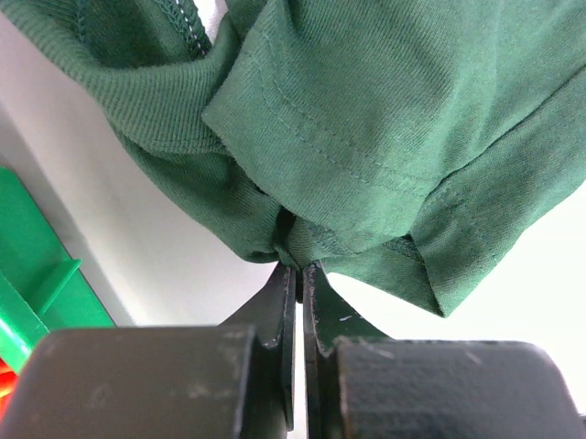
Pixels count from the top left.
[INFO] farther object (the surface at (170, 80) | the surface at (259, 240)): the surface at (259, 240)
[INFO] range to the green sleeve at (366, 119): 11.4 cm
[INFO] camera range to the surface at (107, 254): 17.9 cm
